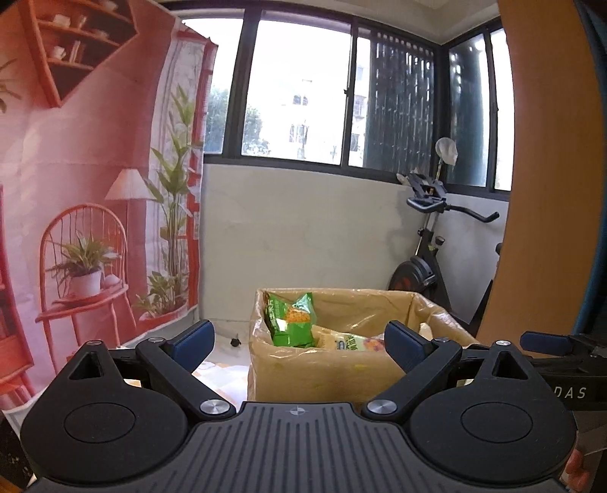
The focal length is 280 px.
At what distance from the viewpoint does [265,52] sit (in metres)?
1.535

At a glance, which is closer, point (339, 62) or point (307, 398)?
point (307, 398)

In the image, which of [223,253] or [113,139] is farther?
[223,253]

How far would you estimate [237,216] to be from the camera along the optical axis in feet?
5.069

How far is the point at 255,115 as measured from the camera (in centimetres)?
162.3

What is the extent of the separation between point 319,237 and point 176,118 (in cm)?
103.5

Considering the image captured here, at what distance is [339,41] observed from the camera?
1.569 metres

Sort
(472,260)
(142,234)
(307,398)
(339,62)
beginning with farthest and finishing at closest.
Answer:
(339,62)
(472,260)
(142,234)
(307,398)

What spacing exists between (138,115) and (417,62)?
6.222 feet

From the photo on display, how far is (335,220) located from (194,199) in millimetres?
837

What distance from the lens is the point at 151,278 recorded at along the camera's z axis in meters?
1.064

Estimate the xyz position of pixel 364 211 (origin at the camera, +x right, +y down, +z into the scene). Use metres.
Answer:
(0.389, -0.262, 1.706)

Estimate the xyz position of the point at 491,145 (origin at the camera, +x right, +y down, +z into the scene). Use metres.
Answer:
(1.093, -0.624, 1.262)

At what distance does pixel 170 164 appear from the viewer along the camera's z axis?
3.465 feet

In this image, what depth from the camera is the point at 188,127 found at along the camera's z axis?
1102mm

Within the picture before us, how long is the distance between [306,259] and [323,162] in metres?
0.614

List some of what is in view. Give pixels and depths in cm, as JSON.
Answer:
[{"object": "patterned tabletop", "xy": [224, 376], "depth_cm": 54.9}]

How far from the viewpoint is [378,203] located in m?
1.707
